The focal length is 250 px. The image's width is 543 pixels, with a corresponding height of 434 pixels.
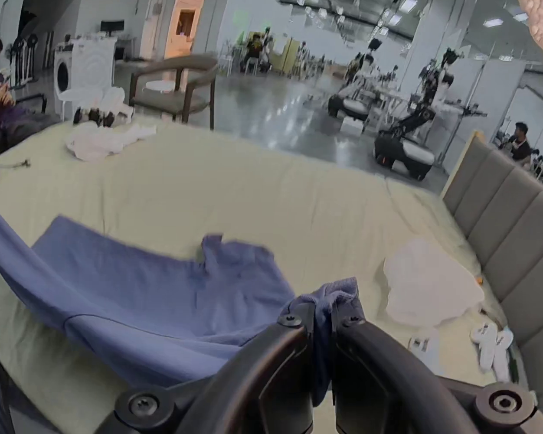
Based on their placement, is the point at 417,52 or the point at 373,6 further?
the point at 373,6

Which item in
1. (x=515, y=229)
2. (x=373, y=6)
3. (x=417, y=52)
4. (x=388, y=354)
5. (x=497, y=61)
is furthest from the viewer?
(x=373, y=6)

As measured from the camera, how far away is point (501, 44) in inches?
148.62

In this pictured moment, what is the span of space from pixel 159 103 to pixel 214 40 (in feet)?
19.508

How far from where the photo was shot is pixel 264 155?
1019 millimetres

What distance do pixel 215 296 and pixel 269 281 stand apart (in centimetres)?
12.0

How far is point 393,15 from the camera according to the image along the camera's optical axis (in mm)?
4793

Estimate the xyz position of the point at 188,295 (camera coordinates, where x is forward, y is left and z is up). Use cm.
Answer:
(46.0, 16.7, -15.3)

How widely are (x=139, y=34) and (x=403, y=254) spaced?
332.96 inches

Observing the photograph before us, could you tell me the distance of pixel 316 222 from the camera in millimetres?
707

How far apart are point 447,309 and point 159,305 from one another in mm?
612

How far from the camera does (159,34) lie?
5.758 m

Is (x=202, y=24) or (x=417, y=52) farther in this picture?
(x=202, y=24)

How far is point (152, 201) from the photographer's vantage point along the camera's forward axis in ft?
2.149

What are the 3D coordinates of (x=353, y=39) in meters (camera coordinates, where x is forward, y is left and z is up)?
(5.667, -2.135, 5.226)

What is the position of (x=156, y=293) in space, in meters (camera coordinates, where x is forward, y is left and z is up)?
(0.447, 0.231, -0.150)

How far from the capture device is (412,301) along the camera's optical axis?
45.9 centimetres

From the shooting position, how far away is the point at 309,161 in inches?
40.96

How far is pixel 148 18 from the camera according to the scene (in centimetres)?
518.7

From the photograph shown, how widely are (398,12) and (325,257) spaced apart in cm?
791.7

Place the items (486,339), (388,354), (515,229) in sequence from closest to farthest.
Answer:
(388,354), (486,339), (515,229)

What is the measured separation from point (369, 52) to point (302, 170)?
350.9 centimetres

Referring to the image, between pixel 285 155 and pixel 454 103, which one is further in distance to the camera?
pixel 454 103
